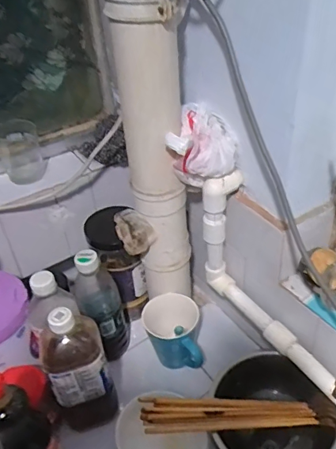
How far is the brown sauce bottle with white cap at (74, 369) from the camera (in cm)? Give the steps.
Edge pixels: (57, 307), (93, 427)
Real span ≈ 17.8 cm
Apparent span = √((93 - 57)² + (427 - 307)²) = 125 px
Focal length ≈ 450 px
Depth = focal length · real span / apparent span = 450 · 17.8 / 125 = 64.1 cm
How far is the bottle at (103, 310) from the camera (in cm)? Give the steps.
Edge pixels: (76, 253), (125, 351)
Real span ≈ 17.4 cm
Apparent span = √((125 - 76)² + (351 - 253)²) = 110 px
Depth = focal length · real span / apparent span = 450 · 17.4 / 110 = 71.2 cm
